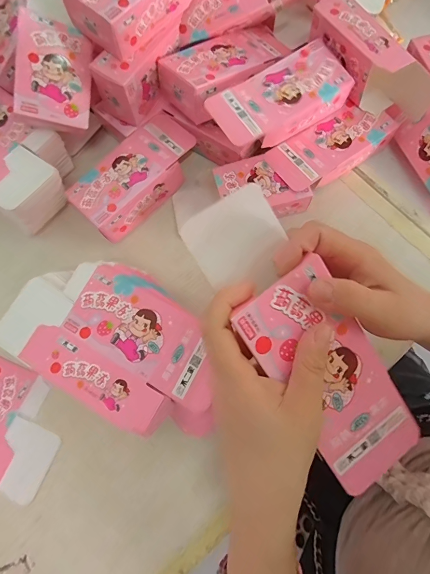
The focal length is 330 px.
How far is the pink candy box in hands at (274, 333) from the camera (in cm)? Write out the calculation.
Edge pixels: (221, 198), (385, 473)
Actual size ≈ 21.6 cm
Size in the image = √((385 - 221)² + (473 - 198)²) = 320 px
Distance = focal length × actual size / size in the image = 330 × 21.6 / 320 = 22.3 cm
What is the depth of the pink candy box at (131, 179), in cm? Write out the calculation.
Edge pixels: (89, 220), (189, 133)
Actual size ≈ 16.8 cm
Size in the image = √((189 - 89)² + (220 - 133)²) = 133 px
Distance = focal length × actual size / size in the image = 330 × 16.8 / 133 = 41.7 cm
